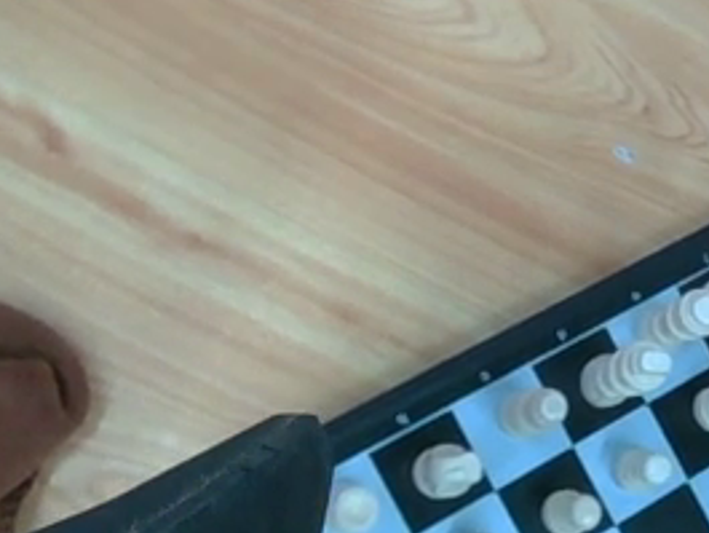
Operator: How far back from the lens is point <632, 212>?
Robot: Roughly 17.0 inches.
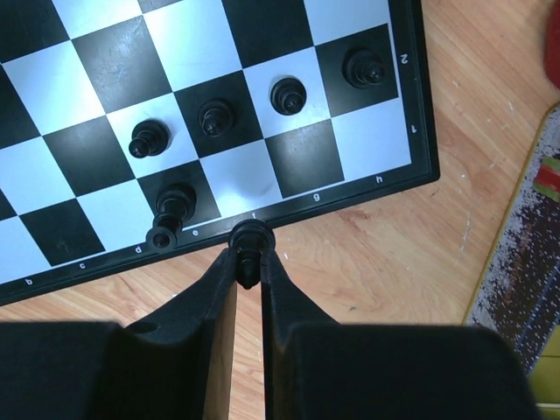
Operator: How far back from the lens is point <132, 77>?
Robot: Roughly 6.1 inches.
